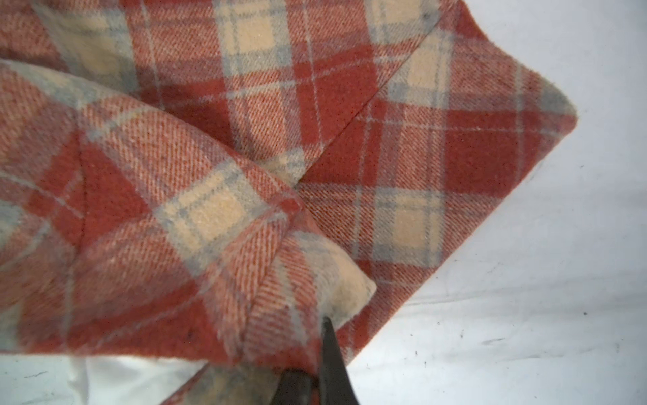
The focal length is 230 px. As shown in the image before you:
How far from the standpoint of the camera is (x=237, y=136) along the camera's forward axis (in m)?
0.137

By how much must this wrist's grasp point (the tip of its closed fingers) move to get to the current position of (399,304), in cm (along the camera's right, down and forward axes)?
(5.2, 0.9, 4.6)

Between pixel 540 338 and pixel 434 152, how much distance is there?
0.146m

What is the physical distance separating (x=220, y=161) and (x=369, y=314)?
119mm

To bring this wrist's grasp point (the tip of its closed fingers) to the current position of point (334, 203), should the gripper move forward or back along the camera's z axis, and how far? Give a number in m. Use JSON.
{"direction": "forward", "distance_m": 0.044}

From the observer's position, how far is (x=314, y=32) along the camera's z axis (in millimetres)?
141

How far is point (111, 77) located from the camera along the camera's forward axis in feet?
0.434

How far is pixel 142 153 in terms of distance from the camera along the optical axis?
10.6 centimetres

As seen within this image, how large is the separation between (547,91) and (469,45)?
5.7 centimetres

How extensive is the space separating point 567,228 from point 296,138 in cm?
19.8

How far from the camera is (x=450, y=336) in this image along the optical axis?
15.3 centimetres

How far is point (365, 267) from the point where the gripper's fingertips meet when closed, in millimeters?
55

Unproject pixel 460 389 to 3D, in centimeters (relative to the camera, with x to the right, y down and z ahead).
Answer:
(9.9, 11.9, 15.4)

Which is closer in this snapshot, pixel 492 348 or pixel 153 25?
pixel 153 25

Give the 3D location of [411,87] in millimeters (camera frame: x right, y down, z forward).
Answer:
(61, -67, 143)

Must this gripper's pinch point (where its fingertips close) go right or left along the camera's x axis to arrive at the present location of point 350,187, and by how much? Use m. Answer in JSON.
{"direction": "right", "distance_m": 0.021}

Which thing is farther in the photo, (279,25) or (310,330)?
(279,25)

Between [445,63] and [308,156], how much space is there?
0.340 ft

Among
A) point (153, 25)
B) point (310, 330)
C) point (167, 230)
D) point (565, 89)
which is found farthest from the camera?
point (565, 89)

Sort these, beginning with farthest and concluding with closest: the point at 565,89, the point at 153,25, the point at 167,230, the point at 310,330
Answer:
the point at 565,89 → the point at 153,25 → the point at 167,230 → the point at 310,330

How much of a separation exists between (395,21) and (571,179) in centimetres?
15.8

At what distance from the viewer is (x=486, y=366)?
0.156m

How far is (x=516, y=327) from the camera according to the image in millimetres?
157

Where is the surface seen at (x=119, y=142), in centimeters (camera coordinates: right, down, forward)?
(-9.2, -2.6, 10.6)

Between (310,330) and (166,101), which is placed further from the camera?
(166,101)

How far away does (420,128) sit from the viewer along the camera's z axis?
0.142 meters

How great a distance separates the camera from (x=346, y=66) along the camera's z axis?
0.142 metres
